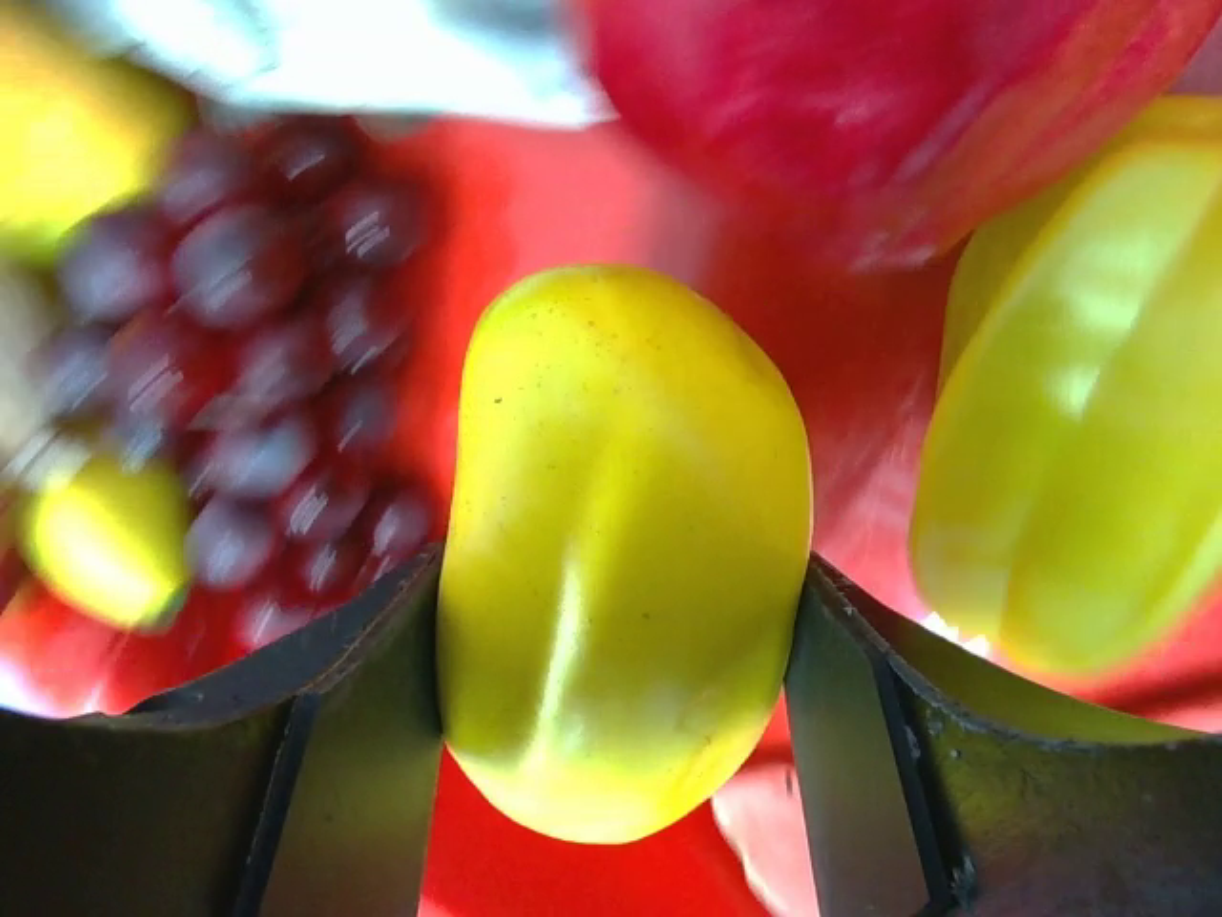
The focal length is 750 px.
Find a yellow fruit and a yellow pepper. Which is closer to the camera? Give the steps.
Yellow fruit: pixel (104, 530), depth ≈ 17.4 cm
Yellow pepper: pixel (631, 543), depth ≈ 10.4 cm
Comparison: 10.4 < 17.4
Closer: yellow pepper
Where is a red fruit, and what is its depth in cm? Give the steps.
Position in the image: (239, 266)
Edges: (178, 291), (301, 239)
Apparent size = sqrt((301 - 178)^2 + (291 - 239)^2) = 134 px
Real size ≈ 2.5 cm
Distance from the camera = focal length * real size / apparent size = 750 * 2.5 / 134 = 14.0 cm
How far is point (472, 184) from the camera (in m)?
0.169
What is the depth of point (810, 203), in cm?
8.9
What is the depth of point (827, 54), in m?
0.075
